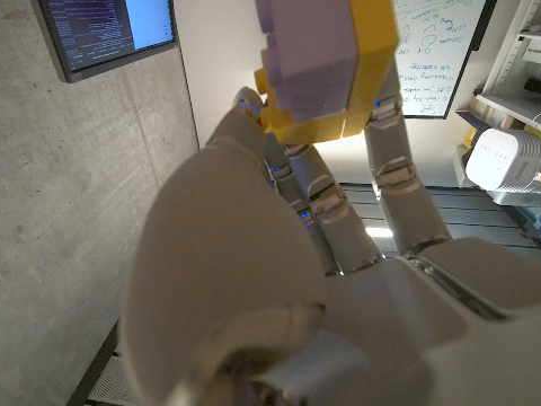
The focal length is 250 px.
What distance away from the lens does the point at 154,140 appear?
5.608ft

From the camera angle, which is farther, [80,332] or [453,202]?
[453,202]

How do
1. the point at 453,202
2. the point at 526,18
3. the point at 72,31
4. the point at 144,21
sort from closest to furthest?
the point at 72,31 → the point at 144,21 → the point at 526,18 → the point at 453,202

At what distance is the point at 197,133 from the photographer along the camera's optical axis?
2.359 meters

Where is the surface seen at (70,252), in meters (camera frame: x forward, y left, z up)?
(1.087, 0.899, -0.203)

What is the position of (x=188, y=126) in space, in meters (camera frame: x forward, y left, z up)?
(2.218, 0.725, 0.614)

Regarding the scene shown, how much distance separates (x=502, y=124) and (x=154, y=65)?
225.8 centimetres

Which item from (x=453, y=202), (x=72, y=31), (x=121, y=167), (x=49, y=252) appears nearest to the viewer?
(x=72, y=31)

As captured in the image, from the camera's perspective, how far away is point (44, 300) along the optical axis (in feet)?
3.187

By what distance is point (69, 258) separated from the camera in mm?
1077

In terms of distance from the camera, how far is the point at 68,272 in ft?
3.522

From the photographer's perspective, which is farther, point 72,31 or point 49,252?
point 49,252

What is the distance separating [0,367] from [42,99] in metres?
0.900

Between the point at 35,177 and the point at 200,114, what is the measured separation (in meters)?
1.480

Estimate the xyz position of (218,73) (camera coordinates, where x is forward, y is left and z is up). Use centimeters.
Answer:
(203.7, 42.4, 94.7)

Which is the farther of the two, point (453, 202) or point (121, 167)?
point (453, 202)

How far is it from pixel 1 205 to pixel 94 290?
1.856ft

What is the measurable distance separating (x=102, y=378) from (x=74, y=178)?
89.2 centimetres

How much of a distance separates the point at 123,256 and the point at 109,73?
2.975 ft

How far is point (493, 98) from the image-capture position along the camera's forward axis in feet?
5.481

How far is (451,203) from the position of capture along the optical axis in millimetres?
2168

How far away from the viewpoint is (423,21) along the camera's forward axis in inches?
60.73

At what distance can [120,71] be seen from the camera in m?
1.352
